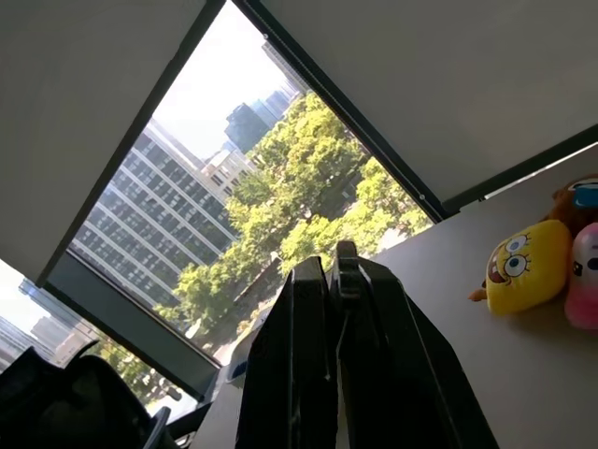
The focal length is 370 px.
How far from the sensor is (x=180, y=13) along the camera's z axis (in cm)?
71.0

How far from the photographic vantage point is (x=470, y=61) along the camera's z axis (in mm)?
593

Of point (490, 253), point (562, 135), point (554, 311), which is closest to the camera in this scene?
point (554, 311)

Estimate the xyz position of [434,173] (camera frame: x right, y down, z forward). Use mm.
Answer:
(280, -111, 743)

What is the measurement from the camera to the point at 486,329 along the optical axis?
0.39 m

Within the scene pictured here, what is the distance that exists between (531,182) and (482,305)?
0.684ft

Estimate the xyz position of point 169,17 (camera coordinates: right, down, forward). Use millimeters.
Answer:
(-248, -417, 719)

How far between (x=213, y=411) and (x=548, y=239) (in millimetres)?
682

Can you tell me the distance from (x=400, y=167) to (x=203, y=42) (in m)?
0.53

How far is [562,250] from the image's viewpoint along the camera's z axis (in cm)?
33.4

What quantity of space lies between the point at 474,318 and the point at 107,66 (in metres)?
0.87

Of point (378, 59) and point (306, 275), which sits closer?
point (306, 275)

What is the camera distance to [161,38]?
748mm

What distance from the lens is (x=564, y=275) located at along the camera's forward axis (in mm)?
328

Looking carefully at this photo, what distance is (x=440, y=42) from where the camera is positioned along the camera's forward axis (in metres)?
0.59

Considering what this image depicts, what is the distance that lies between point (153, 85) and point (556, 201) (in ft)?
2.56

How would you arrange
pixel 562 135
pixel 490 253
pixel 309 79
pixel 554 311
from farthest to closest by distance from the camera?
pixel 309 79, pixel 562 135, pixel 490 253, pixel 554 311

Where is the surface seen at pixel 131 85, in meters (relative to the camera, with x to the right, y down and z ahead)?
(-0.369, -0.322, 0.823)

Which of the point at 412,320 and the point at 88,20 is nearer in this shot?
the point at 412,320

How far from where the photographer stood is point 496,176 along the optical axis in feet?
2.24

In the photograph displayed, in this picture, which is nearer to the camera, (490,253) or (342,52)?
(490,253)

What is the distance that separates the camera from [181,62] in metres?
0.80

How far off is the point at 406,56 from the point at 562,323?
1.607ft
